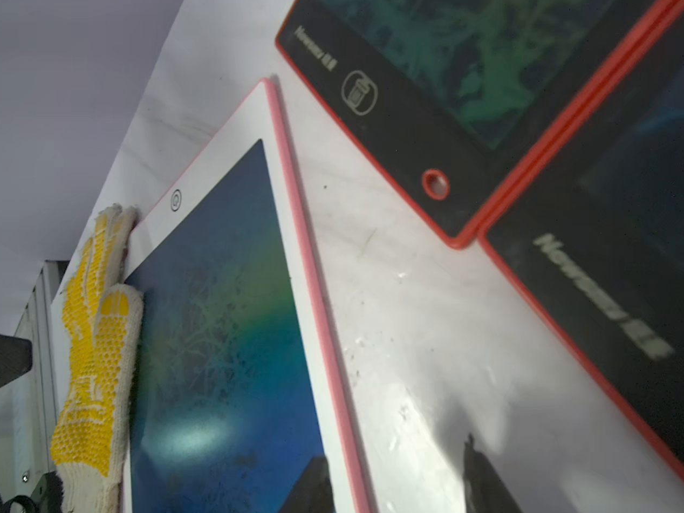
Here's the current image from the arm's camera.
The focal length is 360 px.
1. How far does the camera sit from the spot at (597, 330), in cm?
I'd say 8 cm.
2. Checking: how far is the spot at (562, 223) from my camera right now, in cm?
9 cm from the camera.
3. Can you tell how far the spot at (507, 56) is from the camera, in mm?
Around 103 mm.
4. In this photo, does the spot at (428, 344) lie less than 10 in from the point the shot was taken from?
yes
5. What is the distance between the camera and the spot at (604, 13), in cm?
I'd estimate 9 cm.
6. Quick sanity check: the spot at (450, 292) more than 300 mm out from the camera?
no
